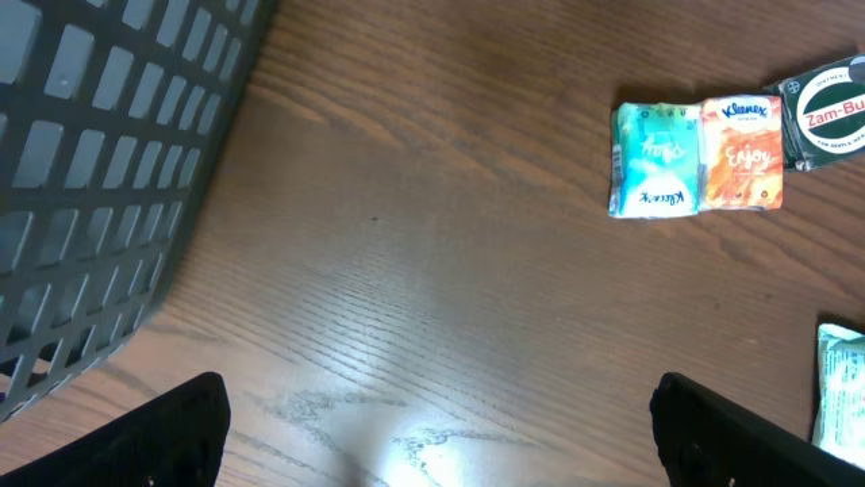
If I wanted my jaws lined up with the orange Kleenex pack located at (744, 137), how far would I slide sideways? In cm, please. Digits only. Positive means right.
19.8
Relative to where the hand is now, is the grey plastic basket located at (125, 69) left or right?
left
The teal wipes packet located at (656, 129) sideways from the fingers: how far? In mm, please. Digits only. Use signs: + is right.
142
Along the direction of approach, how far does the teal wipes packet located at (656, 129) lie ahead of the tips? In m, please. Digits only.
0.216
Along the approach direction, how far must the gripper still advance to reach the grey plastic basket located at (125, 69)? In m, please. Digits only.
0.126
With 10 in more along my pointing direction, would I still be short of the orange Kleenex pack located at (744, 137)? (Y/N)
N
